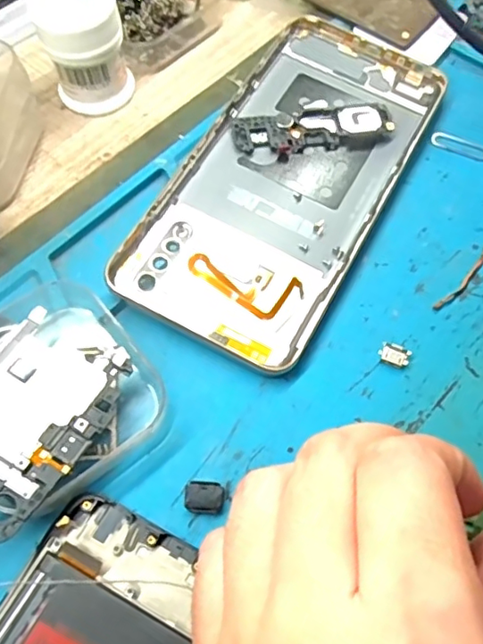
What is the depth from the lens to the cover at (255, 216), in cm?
22.3
